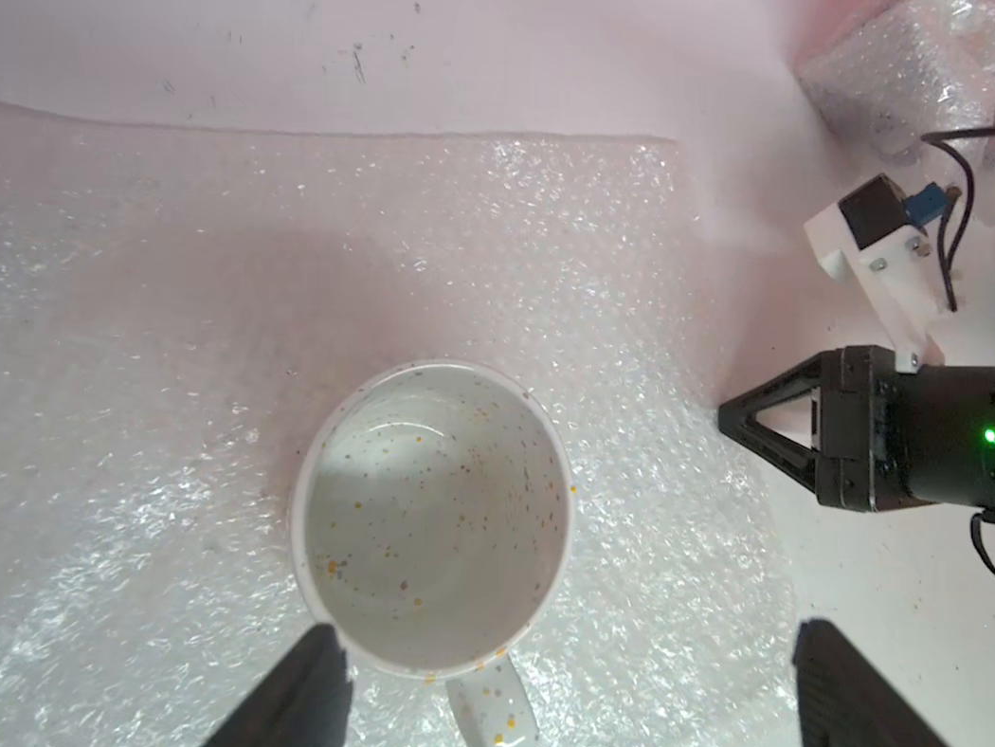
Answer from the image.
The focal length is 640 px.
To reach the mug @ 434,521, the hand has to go left.
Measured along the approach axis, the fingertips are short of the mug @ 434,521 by 147 millimeters.
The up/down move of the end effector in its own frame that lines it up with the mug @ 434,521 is 119 millimeters down.
